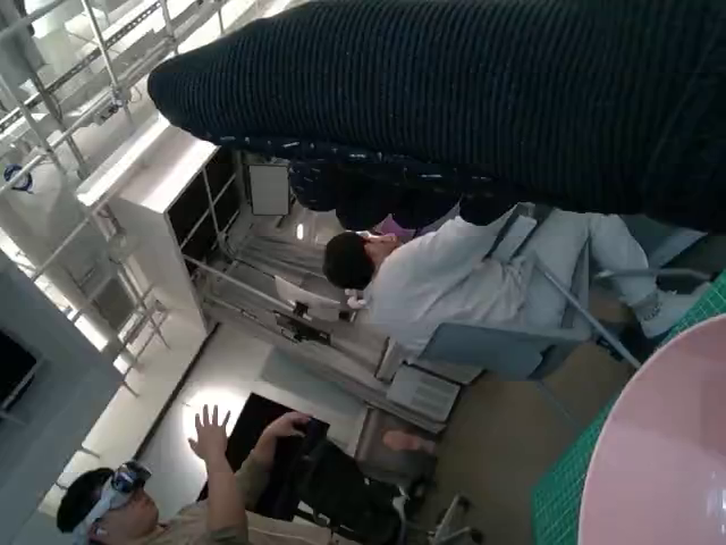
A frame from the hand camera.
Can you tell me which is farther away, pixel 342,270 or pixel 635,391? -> Pixel 342,270
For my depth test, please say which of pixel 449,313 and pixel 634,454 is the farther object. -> Pixel 449,313
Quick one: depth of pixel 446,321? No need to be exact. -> 125 cm
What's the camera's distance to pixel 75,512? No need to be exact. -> 112 cm
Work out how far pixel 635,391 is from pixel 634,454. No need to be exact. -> 4 cm
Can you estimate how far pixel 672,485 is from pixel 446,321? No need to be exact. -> 96 cm
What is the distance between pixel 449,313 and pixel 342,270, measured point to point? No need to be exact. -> 37 cm
